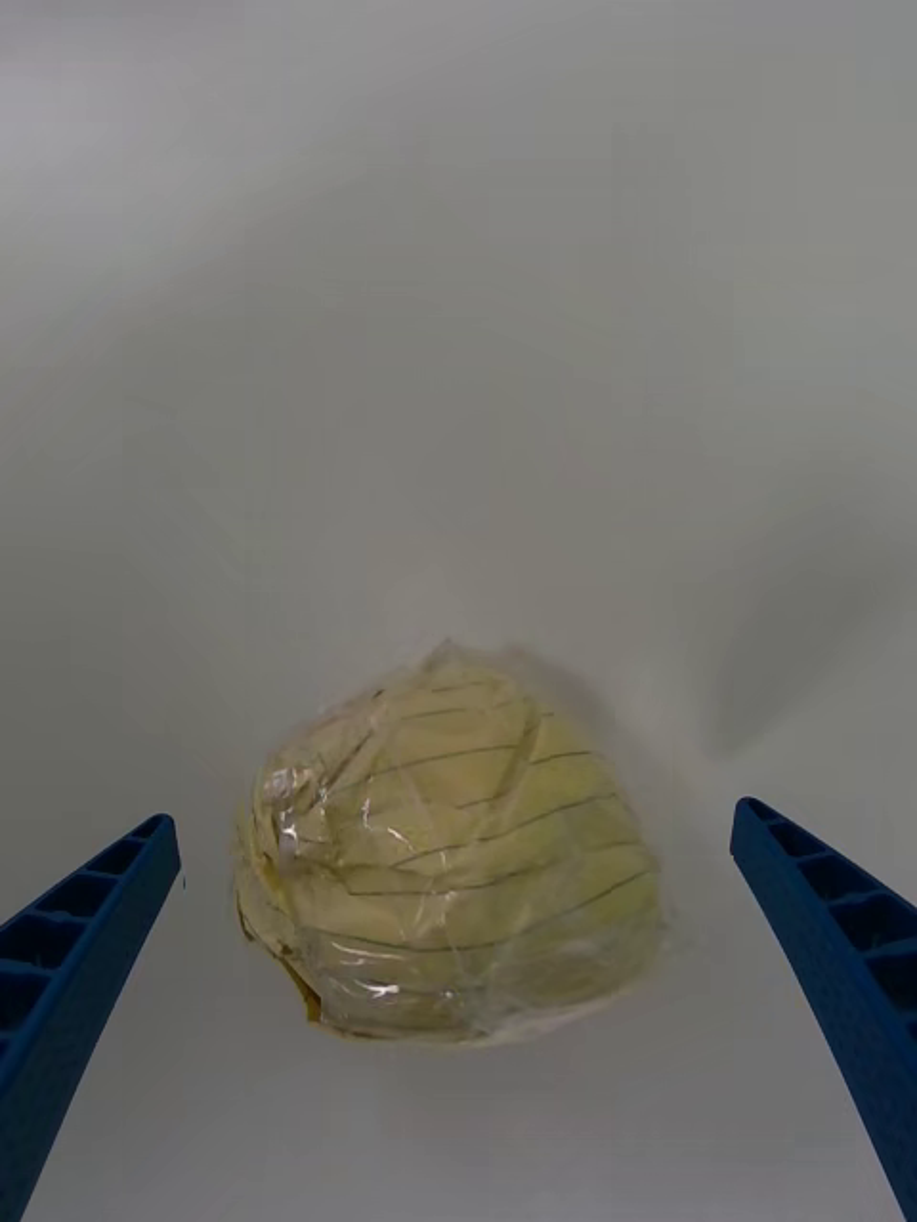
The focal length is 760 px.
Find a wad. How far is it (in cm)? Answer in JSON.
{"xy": [449, 858], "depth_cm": 10.2}
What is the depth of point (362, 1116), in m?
0.160
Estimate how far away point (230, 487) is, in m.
0.175
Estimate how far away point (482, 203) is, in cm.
17.0
